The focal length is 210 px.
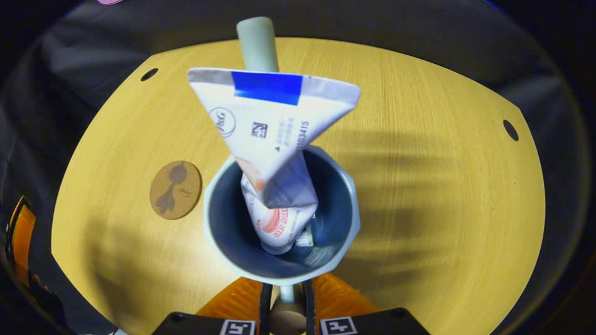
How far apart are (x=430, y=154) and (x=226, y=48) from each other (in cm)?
44.9

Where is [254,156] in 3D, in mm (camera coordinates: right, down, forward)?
(-14, -4, 62)

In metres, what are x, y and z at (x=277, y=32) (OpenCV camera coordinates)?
(-0.039, -0.337, 0.345)

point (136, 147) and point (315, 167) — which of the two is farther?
point (136, 147)

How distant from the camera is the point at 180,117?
0.27m

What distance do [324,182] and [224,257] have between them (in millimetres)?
69

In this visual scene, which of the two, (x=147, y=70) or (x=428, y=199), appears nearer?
(x=428, y=199)

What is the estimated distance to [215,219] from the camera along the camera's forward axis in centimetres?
9.1

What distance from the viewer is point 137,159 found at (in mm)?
241

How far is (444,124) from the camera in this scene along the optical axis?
0.775 ft

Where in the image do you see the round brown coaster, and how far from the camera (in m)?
(175, 190), 0.215 m

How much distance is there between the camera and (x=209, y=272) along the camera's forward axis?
0.17 metres

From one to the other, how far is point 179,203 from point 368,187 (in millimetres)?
217

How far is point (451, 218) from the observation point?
0.591 feet

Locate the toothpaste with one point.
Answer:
(274, 156)

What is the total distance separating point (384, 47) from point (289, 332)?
49.9 cm

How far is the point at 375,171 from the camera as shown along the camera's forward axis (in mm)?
211

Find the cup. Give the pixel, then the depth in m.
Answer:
(335,209), 0.109 m

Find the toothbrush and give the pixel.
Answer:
(258, 43)

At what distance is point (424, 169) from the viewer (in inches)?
8.22
